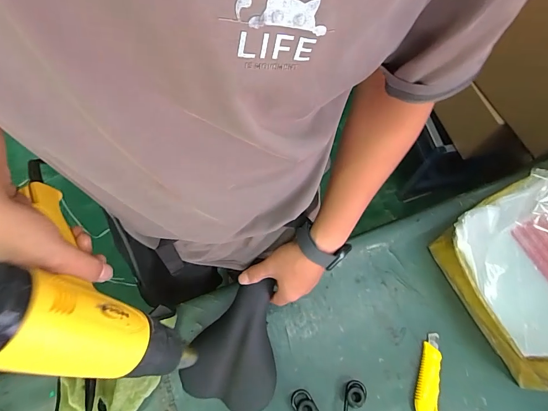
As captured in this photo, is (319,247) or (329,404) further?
(329,404)

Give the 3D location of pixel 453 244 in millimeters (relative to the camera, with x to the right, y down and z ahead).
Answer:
(326, 70, 621)

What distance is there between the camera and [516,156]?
49.21 inches

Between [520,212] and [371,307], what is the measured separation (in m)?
0.359

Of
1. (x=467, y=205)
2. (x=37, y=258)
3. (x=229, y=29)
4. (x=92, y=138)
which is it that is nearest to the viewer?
(x=229, y=29)

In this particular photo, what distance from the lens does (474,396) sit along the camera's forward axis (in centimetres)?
60.7

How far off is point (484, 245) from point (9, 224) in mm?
726

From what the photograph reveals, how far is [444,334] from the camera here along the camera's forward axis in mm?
642

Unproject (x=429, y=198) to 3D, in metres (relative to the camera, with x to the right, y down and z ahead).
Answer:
(0.649, -0.031, 1.425)

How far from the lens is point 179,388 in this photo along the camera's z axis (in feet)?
1.952

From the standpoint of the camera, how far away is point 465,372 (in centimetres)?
62.2

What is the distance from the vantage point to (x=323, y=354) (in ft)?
2.052

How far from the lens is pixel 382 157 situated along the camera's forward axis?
407 mm

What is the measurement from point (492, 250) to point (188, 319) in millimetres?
588

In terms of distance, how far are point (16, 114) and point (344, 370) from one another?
60.7 cm

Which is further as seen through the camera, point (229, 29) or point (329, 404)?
point (329, 404)

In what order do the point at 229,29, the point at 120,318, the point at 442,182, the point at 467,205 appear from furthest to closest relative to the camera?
1. the point at 442,182
2. the point at 467,205
3. the point at 120,318
4. the point at 229,29

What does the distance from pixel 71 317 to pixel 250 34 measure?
9.97 inches

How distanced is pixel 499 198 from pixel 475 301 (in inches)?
7.98

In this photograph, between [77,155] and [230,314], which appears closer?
[77,155]

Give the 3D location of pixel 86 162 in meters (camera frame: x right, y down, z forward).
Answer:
(-0.149, -0.035, 0.270)

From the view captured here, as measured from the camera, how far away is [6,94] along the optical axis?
0.212 metres

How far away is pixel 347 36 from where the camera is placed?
0.640 ft
